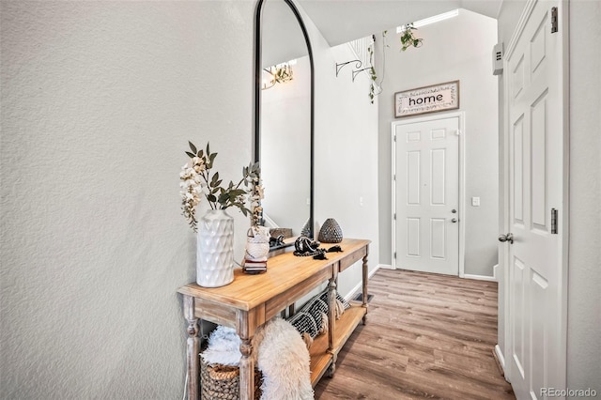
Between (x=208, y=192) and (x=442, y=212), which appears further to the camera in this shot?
(x=442, y=212)

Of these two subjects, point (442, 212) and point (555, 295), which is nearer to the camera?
point (555, 295)

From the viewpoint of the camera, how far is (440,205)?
3.86 meters

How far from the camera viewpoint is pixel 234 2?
1.37 m

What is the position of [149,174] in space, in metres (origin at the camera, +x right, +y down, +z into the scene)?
(-0.56, -0.10, 0.98)

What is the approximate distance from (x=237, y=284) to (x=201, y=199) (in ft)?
1.37

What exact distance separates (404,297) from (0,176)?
330cm

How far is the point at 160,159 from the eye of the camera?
3.34 feet

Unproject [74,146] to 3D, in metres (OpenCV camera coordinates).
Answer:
(-0.66, -0.16, 0.77)

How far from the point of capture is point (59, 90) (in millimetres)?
739

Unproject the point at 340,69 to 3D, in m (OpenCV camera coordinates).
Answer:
(0.42, -1.39, 2.79)

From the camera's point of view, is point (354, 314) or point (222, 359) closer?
point (222, 359)

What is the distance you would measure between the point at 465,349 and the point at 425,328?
0.36 metres

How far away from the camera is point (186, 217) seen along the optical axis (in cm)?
109

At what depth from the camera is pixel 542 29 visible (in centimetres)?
114

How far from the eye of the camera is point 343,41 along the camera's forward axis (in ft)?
8.09

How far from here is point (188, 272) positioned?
1144 millimetres

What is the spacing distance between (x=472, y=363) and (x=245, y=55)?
2465 mm

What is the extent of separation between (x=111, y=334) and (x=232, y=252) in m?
0.47

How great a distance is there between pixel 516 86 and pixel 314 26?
156 centimetres

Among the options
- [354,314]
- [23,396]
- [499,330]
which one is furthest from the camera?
[354,314]

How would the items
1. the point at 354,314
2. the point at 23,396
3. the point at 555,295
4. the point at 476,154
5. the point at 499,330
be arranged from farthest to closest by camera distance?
the point at 476,154
the point at 354,314
the point at 499,330
the point at 555,295
the point at 23,396

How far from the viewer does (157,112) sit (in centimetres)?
101
